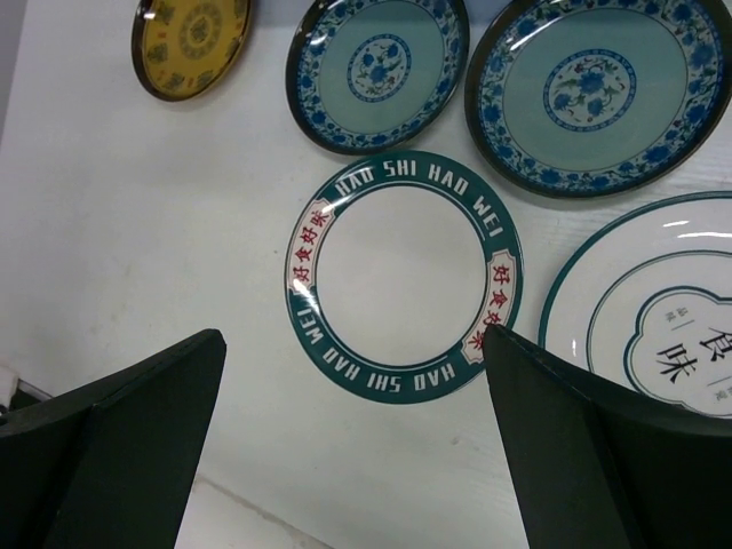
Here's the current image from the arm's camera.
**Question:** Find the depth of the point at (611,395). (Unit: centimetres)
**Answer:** Estimated at 8.5 centimetres.

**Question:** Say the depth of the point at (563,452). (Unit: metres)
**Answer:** That's 0.088 metres.

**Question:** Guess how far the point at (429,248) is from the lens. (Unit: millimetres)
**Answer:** Roughly 328 millimetres.

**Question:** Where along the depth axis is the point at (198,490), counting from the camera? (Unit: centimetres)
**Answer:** 40.1 centimetres from the camera.

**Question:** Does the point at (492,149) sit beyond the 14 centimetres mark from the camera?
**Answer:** yes

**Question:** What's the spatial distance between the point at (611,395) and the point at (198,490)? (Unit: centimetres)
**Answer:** It's about 40.9 centimetres.

